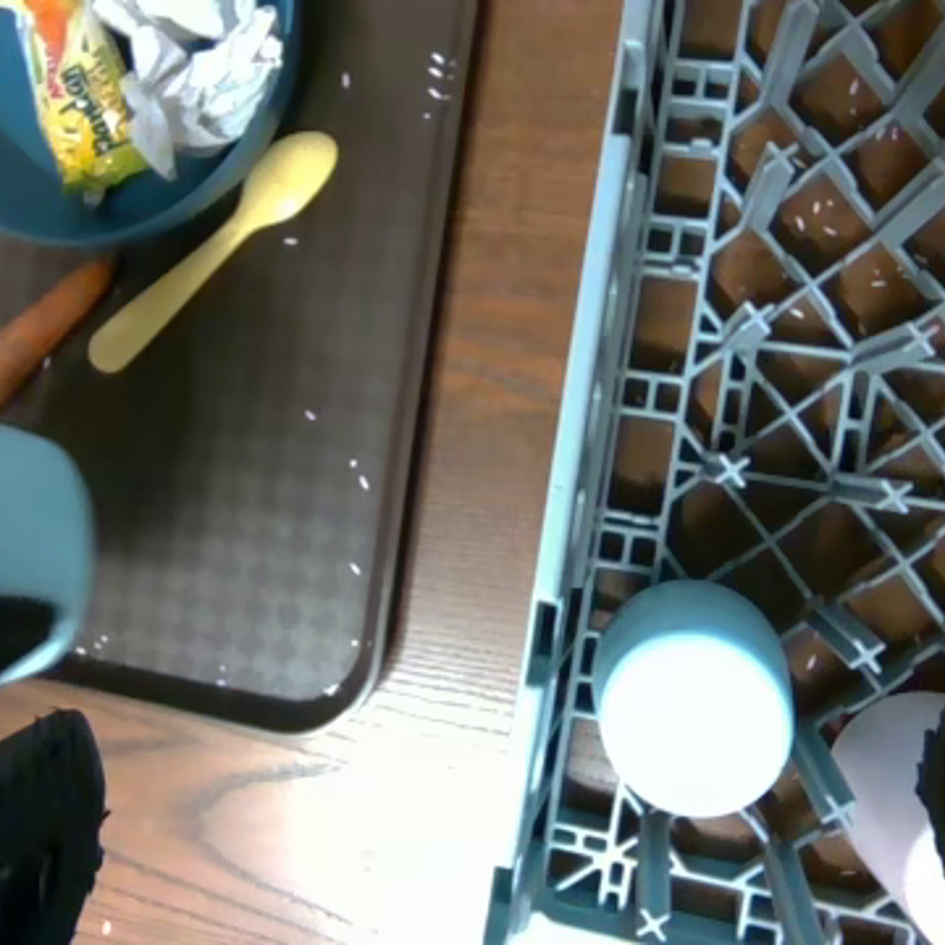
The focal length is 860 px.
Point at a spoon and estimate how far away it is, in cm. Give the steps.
Pixel: (297, 166)
Edge pixels: (97, 368), (327, 137)
Size in pixels = √((327 − 97)² + (368 − 137)²) = 326 px
Actual size ≈ 16.0 cm
Depth = focal length × actual size ÷ size in pixels = 860 × 16.0 ÷ 326 = 42.2 cm
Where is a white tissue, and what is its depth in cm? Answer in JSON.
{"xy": [198, 90], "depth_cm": 36.7}
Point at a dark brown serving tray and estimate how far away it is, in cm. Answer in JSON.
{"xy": [237, 444], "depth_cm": 41.4}
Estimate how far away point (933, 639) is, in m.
0.348
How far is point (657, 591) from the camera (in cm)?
32.7
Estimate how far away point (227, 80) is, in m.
0.359
